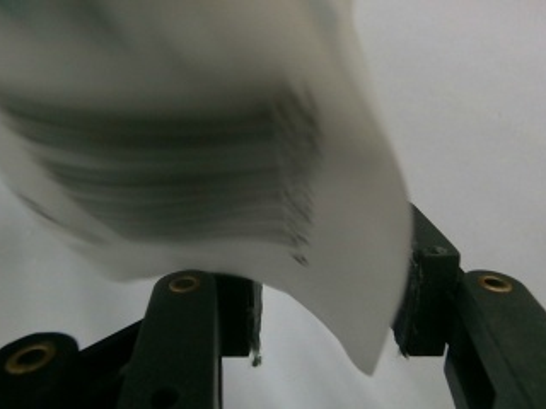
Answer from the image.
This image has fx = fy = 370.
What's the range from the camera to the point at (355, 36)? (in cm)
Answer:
approx. 32.4 centimeters
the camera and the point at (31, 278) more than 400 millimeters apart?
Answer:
nope
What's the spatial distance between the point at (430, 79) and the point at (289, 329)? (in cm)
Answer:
approx. 20.7 centimeters
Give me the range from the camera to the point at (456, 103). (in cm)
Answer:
approx. 24.0 centimeters
